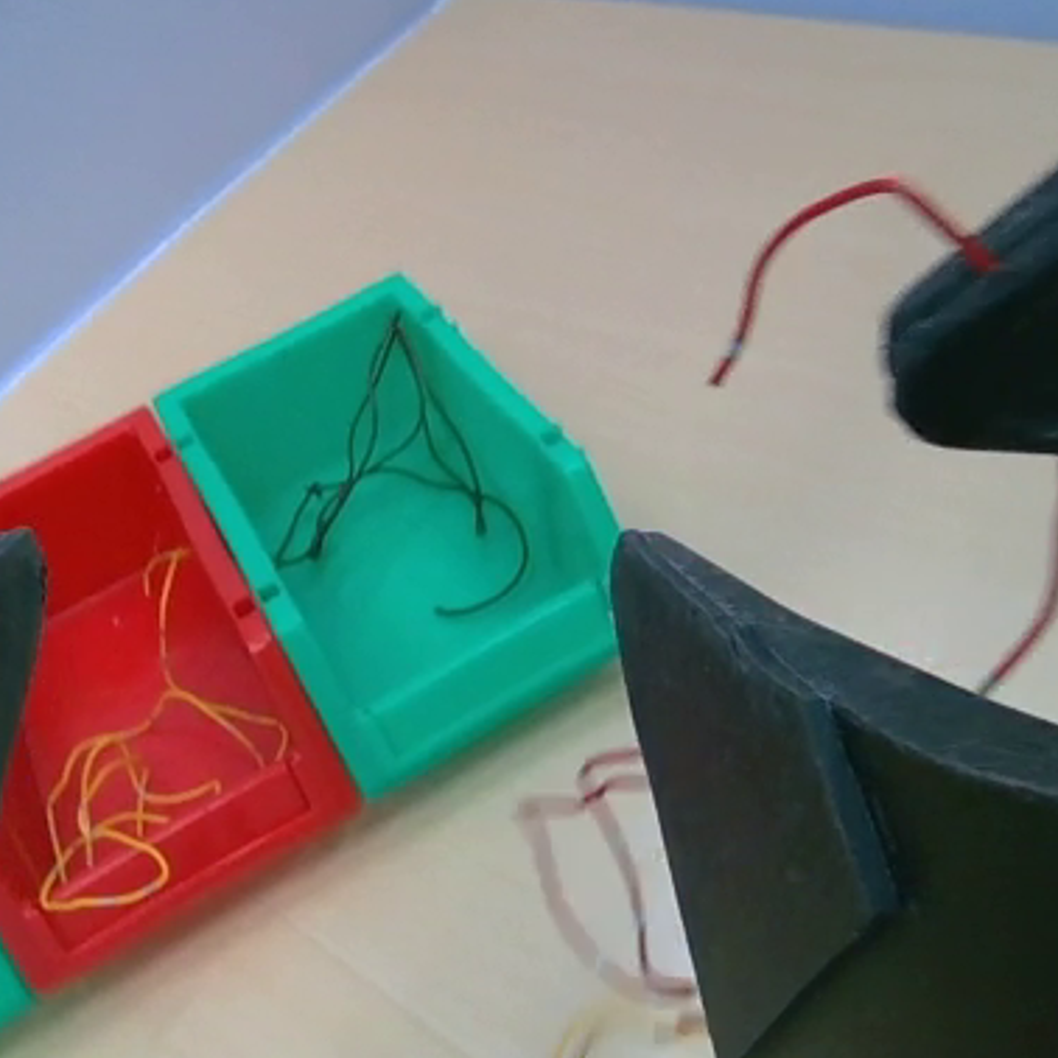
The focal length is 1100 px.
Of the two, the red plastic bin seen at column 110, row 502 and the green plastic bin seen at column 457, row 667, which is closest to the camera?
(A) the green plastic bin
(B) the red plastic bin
(A) the green plastic bin
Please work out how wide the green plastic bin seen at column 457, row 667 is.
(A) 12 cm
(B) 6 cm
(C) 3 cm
(A) 12 cm
